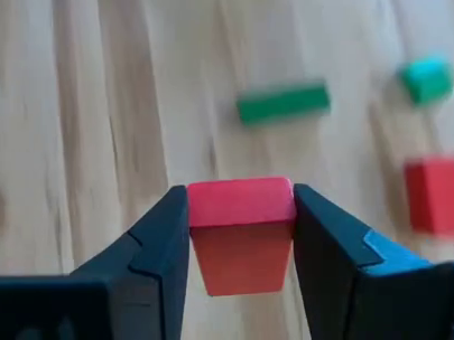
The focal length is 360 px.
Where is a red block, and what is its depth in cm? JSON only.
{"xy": [439, 218], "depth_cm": 26.8}
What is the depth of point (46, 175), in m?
0.317
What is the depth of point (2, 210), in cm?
31.4
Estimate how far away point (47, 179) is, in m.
0.316
